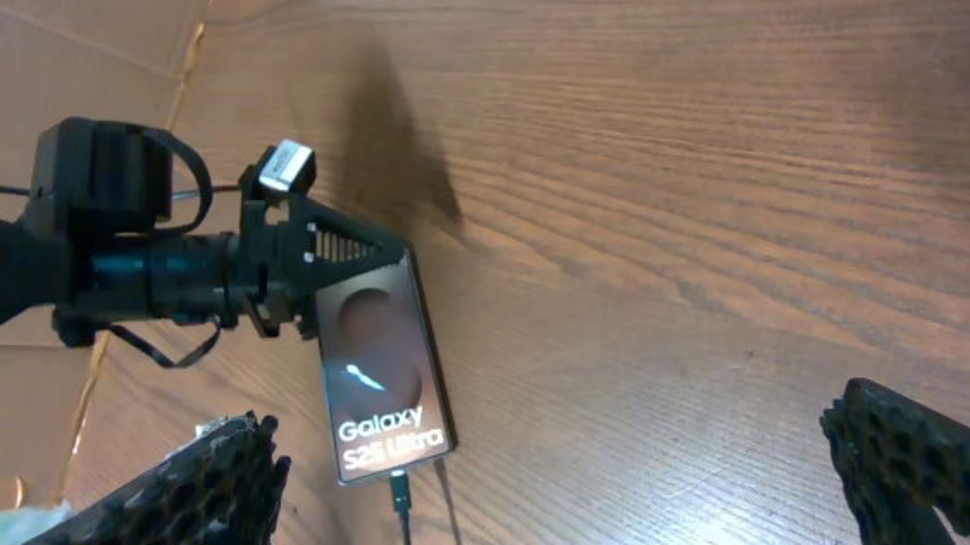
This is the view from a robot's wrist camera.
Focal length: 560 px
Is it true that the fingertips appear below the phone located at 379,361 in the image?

yes

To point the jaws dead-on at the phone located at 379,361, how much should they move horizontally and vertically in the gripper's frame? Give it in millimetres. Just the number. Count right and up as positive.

-112, -170

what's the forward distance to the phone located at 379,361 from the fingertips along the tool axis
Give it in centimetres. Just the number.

25.5

